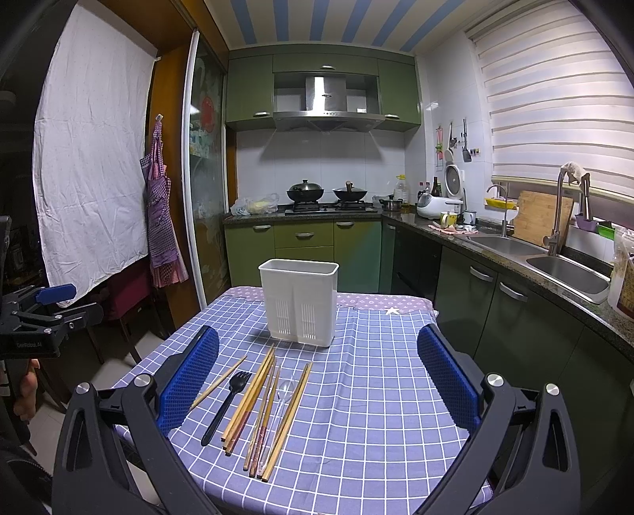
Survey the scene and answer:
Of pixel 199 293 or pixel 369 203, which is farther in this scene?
pixel 369 203

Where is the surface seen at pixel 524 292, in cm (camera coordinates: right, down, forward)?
(65.4, 9.6, 54.9)

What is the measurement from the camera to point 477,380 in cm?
6.5

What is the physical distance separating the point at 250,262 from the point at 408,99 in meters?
2.046

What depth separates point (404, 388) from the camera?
34.0 cm

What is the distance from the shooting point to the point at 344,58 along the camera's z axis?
1600 millimetres

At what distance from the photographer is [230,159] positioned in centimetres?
202.0

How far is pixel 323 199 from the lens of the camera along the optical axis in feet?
7.771

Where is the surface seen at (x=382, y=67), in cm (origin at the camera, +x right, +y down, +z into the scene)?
(61.8, -177.4, 164.1)

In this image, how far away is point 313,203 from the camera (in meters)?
2.082

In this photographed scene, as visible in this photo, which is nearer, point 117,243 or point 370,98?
point 117,243

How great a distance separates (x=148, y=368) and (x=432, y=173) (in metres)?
2.303

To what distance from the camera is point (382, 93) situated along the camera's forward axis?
1731 mm

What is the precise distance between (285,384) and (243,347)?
0.141m

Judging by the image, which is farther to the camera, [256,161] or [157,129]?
[256,161]

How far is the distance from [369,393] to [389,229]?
1.564 meters

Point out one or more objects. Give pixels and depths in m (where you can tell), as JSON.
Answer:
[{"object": "clear plastic spoon", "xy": [279, 408]}, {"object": "white slotted utensil holder", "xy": [300, 302], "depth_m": 0.444}, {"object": "black plastic fork", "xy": [225, 401], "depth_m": 0.319}, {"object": "sink counter", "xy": [554, 261]}]

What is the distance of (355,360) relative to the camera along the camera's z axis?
1.378ft
